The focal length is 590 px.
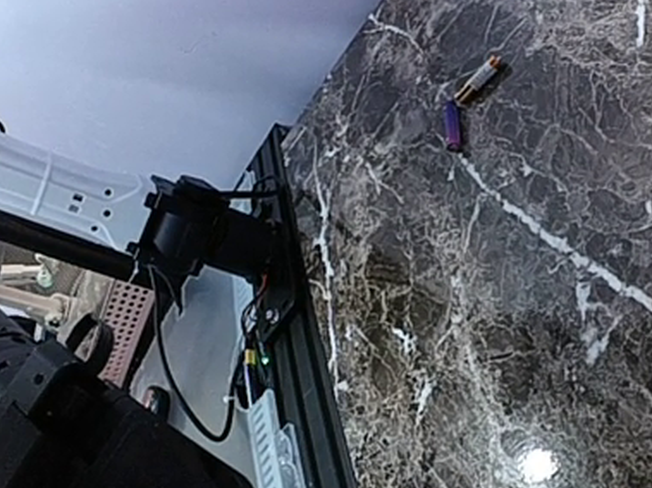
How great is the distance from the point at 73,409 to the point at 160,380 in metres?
0.721

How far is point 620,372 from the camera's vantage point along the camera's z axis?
23.9 cm

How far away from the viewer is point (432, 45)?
48.5cm

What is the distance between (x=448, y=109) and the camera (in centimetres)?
41.5

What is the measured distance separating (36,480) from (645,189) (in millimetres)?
277

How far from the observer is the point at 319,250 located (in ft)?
1.750

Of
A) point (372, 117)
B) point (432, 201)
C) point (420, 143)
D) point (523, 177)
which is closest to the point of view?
point (523, 177)

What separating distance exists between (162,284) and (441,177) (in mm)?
560

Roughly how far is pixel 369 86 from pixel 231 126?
0.773 feet

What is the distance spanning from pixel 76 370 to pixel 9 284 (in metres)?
1.148

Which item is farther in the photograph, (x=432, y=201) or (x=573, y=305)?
(x=432, y=201)

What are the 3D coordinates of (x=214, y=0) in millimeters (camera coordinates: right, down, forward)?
(-131, -274, 624)

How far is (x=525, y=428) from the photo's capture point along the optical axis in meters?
0.275

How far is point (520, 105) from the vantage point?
0.360 m

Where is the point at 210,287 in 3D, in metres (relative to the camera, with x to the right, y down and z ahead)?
(-0.149, 0.055, 0.752)

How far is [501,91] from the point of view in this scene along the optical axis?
15.03 inches

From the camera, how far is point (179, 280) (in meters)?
0.868

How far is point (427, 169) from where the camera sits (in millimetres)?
427

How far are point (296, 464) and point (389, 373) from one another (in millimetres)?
123

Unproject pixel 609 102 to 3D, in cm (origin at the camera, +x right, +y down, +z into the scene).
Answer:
(15.6, -8.1, 29.6)

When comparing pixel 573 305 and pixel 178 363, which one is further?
pixel 178 363

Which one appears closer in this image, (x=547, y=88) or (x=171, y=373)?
(x=547, y=88)

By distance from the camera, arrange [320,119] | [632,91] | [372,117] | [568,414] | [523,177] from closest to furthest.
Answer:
[568,414] → [632,91] → [523,177] → [372,117] → [320,119]
